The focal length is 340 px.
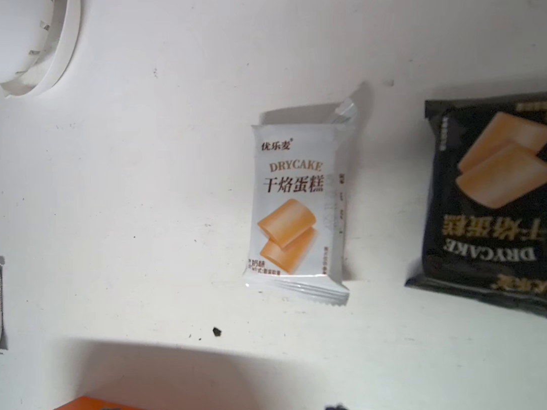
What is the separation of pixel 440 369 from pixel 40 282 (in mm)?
290

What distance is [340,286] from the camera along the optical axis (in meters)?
0.165

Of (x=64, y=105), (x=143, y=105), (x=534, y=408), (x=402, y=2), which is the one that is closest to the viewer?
(x=534, y=408)

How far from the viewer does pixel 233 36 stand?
20.6cm

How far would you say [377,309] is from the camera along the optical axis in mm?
166

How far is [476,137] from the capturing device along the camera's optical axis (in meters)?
0.147

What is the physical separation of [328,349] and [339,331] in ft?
0.036

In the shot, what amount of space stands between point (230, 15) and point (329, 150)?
0.106 m

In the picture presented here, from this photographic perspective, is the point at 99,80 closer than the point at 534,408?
No

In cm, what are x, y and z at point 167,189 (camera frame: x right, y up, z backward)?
(-7.1, 0.9, -21.5)

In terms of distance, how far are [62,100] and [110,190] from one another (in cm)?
9.3

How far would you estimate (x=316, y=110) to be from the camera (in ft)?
0.605

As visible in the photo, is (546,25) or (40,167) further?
(40,167)

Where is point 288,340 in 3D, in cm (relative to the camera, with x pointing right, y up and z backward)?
(0.7, -6.8, -17.9)

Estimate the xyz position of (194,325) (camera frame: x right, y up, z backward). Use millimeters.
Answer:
(-50, -70, -200)

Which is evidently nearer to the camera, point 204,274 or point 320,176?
point 320,176

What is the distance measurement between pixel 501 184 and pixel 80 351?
10.82 inches

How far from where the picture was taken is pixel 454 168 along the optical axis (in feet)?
0.487

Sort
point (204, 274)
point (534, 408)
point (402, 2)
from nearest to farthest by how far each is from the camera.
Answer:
point (534, 408)
point (402, 2)
point (204, 274)

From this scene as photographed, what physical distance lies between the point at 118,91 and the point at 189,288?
0.144 metres

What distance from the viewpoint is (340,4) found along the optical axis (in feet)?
0.606

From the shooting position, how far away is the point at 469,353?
15.3cm

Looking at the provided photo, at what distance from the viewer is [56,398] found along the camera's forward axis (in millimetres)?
241
